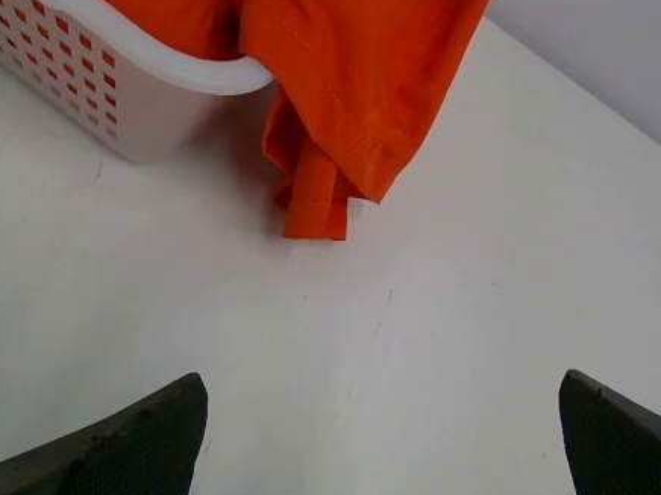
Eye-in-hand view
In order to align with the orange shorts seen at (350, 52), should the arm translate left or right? Left.
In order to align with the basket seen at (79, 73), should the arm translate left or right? Left.
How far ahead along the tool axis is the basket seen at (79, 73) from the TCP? 14.6 cm.
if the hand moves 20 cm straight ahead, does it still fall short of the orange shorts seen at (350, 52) Nope.
